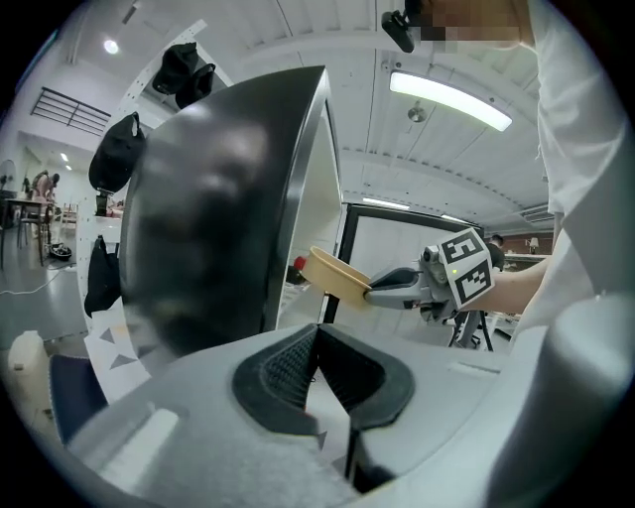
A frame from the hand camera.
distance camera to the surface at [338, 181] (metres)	0.265
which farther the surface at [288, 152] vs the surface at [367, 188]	surface at [367, 188]
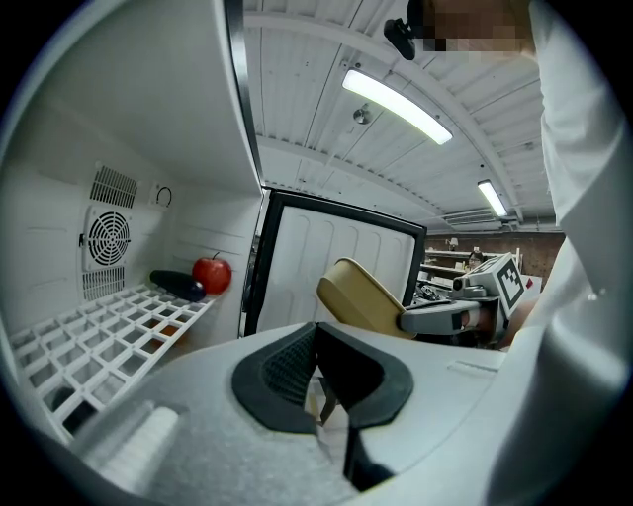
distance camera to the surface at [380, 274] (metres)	0.346
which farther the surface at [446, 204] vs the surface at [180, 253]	surface at [446, 204]
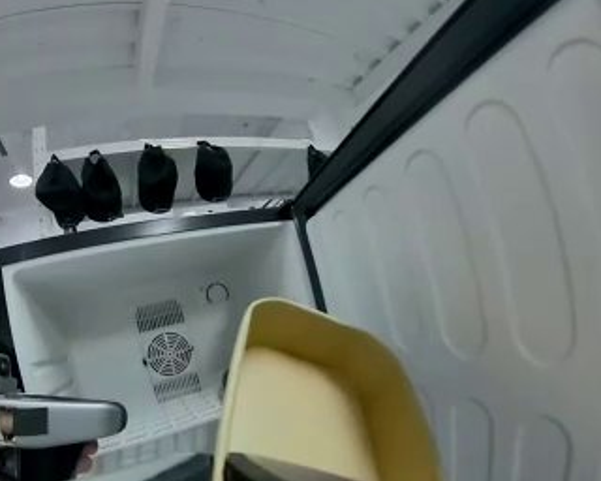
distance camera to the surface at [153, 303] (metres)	0.458
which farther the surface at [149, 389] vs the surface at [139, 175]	surface at [139, 175]
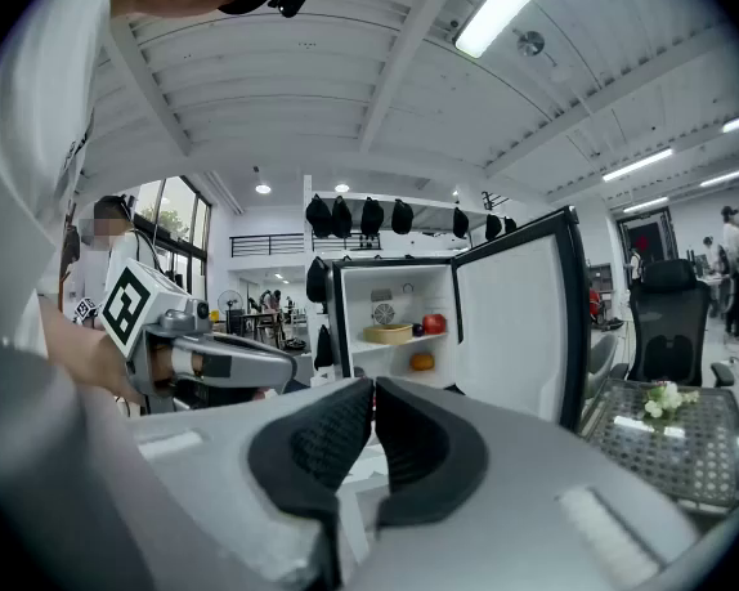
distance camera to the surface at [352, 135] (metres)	1.765
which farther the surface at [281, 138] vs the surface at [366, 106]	surface at [281, 138]
